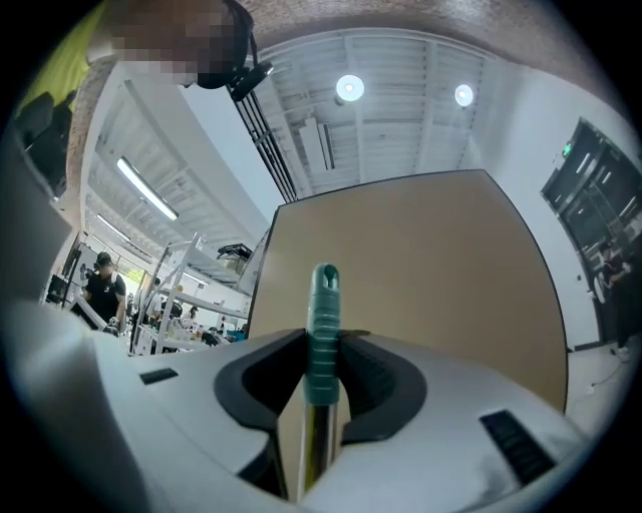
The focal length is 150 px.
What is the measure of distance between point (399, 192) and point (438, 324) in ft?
1.37

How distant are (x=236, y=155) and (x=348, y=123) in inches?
141.29

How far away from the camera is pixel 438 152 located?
3.43 m

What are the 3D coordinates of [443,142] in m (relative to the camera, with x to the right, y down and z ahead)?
(3.620, -3.292, 3.123)

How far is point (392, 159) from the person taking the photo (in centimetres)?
406.7

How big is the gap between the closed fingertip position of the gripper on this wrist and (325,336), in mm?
19

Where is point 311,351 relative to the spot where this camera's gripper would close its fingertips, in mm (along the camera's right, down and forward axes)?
(1, 10, -18)

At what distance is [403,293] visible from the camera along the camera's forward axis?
321mm

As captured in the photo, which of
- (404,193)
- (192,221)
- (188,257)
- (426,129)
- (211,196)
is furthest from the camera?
(426,129)

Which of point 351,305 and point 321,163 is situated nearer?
point 351,305

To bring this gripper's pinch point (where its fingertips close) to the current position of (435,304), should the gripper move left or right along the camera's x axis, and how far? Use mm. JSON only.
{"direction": "right", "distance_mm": 262}

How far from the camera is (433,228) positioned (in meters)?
0.37

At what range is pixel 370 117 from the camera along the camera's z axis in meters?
3.08

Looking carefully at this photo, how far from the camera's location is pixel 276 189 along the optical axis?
2058 millimetres

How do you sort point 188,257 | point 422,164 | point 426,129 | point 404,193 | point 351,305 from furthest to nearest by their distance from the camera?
point 422,164
point 426,129
point 188,257
point 404,193
point 351,305

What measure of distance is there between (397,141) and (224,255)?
5.13m

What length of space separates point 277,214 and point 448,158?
5.90 m

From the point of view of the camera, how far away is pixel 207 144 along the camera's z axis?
0.97 metres

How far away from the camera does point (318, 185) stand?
17.076ft

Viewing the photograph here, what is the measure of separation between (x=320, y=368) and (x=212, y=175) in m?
1.82

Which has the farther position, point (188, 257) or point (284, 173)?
point (284, 173)

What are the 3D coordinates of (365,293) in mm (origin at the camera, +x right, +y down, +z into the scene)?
(108, 94, 353)

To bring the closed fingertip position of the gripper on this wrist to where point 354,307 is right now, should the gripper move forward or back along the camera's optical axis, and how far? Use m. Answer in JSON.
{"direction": "forward", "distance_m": 0.239}

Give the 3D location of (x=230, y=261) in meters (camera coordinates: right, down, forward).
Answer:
(-1.222, 0.090, 1.875)

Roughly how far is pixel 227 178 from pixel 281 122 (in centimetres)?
332.0

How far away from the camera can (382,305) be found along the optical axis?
325 mm

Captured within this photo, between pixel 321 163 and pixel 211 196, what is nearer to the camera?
pixel 211 196
